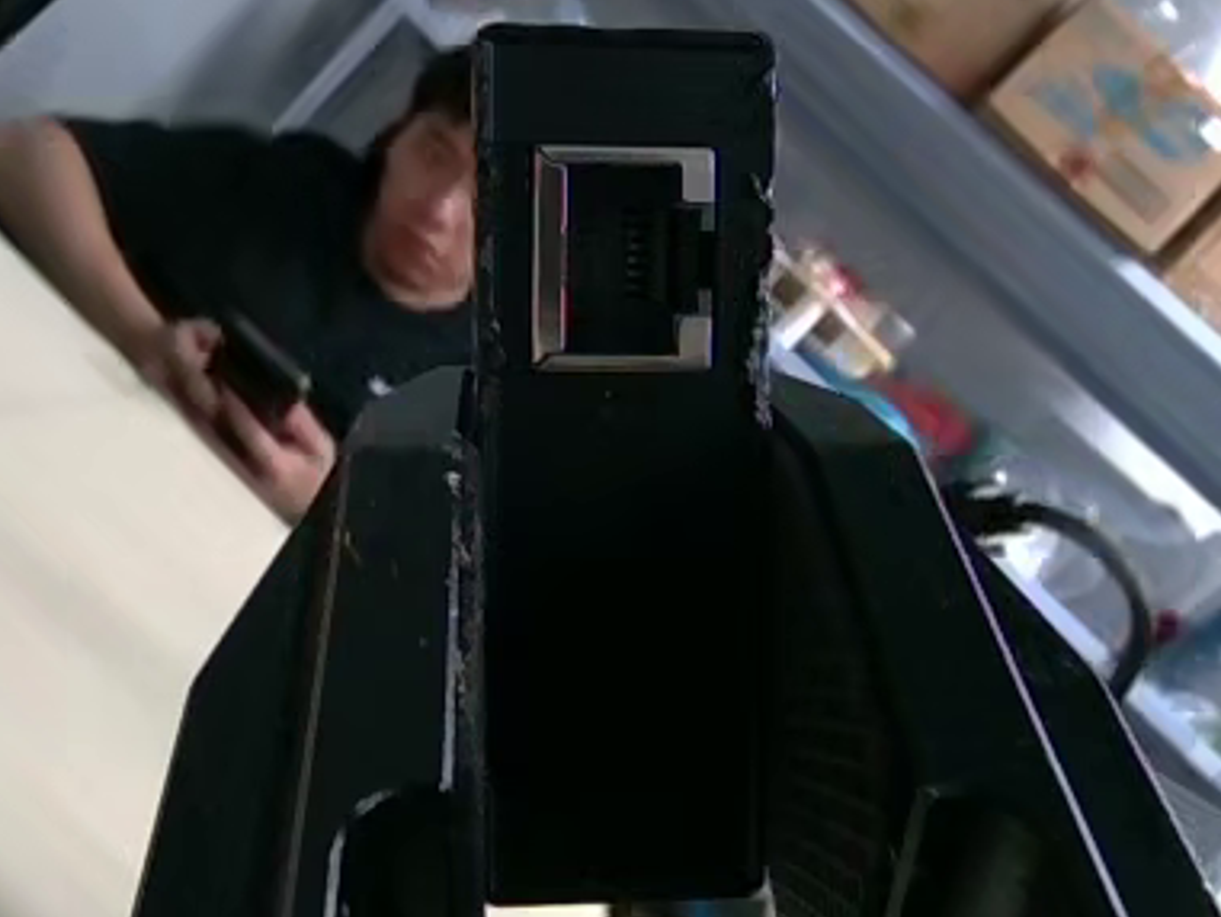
<question>How much is the width of the box?</question>
<answer>0.019 m</answer>
<question>How long do you think the box is?
A: 0.035 m
B: 0.059 m</question>
<answer>B</answer>
